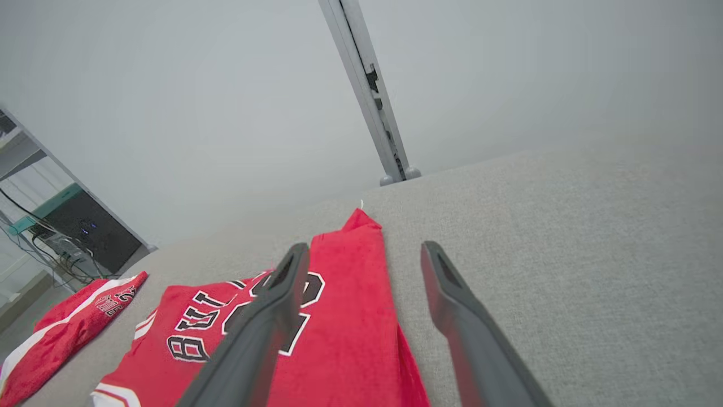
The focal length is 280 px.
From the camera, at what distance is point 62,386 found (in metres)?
0.36

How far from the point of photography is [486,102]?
622 mm

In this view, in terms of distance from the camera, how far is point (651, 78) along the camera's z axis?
0.54 metres

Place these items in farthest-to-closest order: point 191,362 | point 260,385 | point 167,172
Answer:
point 167,172 → point 191,362 → point 260,385

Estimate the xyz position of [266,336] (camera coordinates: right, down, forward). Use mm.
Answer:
(-24, 34, 71)

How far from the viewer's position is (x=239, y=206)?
0.89 m

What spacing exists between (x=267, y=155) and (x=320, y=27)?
35.0 cm

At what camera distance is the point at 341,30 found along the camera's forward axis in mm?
576

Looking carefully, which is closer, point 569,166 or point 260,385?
point 260,385

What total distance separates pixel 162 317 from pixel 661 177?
0.56m

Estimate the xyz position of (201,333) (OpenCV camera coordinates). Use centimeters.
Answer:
(-15.0, 12.3, 26.2)

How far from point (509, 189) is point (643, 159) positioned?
0.15 metres

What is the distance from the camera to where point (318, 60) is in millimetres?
611

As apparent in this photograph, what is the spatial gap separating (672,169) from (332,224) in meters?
0.40

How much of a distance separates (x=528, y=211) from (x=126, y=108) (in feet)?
3.14

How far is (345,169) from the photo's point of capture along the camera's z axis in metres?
0.77

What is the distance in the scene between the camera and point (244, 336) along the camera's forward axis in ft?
0.22

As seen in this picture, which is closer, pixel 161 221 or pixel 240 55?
pixel 240 55

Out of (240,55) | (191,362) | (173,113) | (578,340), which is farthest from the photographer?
(173,113)

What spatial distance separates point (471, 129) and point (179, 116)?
0.75 m

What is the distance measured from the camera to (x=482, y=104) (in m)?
0.63

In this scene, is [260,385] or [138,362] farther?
[138,362]

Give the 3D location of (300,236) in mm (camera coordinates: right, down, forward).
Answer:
(-91, 50, 425)
